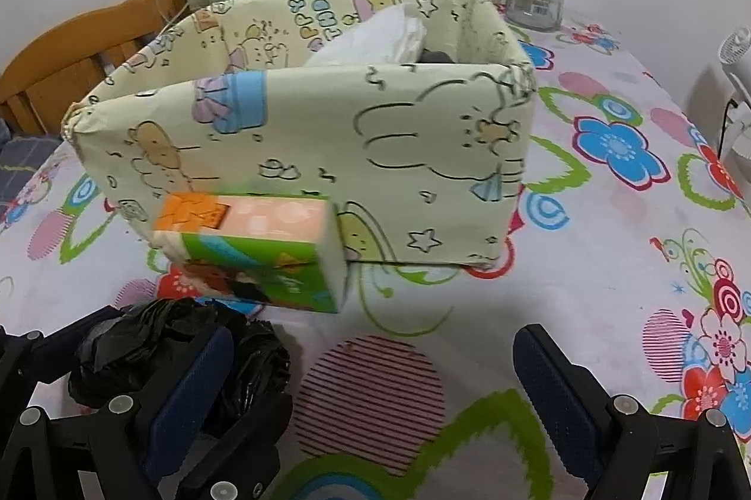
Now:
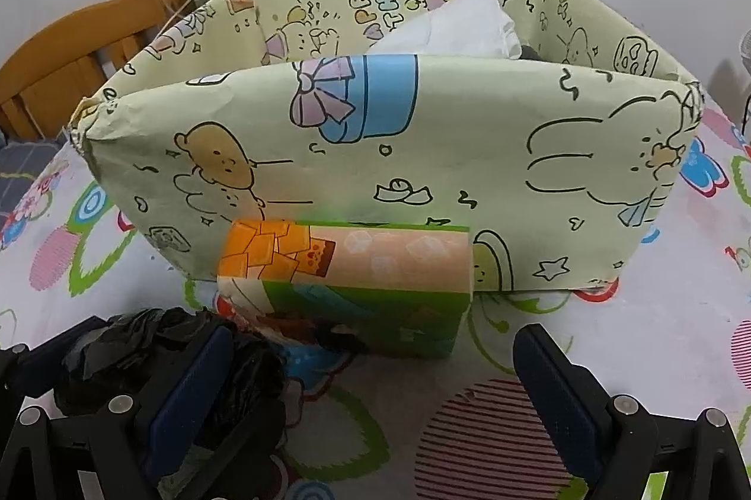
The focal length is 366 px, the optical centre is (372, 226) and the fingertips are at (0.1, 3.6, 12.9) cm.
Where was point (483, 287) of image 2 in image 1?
[368, 256]
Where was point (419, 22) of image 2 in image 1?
[347, 36]
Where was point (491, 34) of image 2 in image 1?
[392, 43]
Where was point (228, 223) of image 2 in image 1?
[168, 195]
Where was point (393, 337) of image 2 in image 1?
[283, 288]
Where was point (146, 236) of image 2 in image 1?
[119, 211]
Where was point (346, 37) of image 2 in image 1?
[293, 50]
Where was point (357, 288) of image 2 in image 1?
[238, 238]
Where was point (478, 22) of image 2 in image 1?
[386, 33]
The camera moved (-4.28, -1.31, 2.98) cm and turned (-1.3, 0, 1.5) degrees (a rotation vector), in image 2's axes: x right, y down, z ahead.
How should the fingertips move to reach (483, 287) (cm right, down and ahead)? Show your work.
Match in image 1: (368, 256)
Lens distortion: small
Without the rotation = (368, 256) rotated by (1.3, 0, -1.5) degrees = (369, 248)
Shift in x = 369 − 483 = -114 px
Pixels from centre = 369 − 372 = -3 px
Depth = (focal length × move right − pixels from centre × move ahead) / shift = (366 × (-4.28) − (-3) × 2.98) / (-114) = (-1566.48 − (-8.94)) / (-114) = -1557.54 / (-114) = 13.7 cm
Right of the camera ≈ 4.3 cm
Down from the camera ≈ 2.4 cm
From the fingertips = (right, down, depth) − fingertips = (4.3, 2.4, 13.7) − (0.1, 3.6, 12.9) = (4.2, -1.2, 0.8) cm
Is that point where the fingertips would close? maybe
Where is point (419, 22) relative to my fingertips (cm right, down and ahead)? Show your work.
Match in image 1: (347, 36)
Lens distortion: too large to triangulate
Depth ≈ 16.3 cm
Right of the camera ≈ 2.4 cm
Down from the camera ≈ -10.3 cm
From the fingertips = (right, down, depth) − fingertips = (2.4, -10.3, 16.3) − (0.1, 3.6, 12.9) = (2.3, -13.9, 3.4) cm
Is that point where the fingertips would close? no
